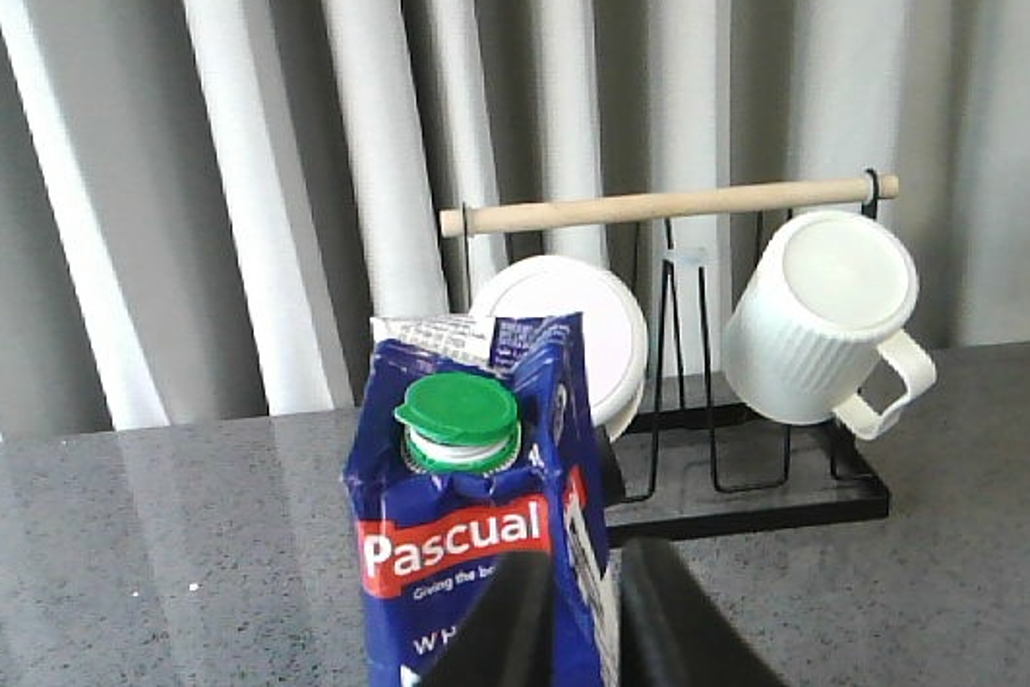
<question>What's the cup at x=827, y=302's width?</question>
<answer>Somewhere near 9.7 centimetres.</answer>
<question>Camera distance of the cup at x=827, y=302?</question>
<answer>About 44.6 centimetres from the camera.</answer>
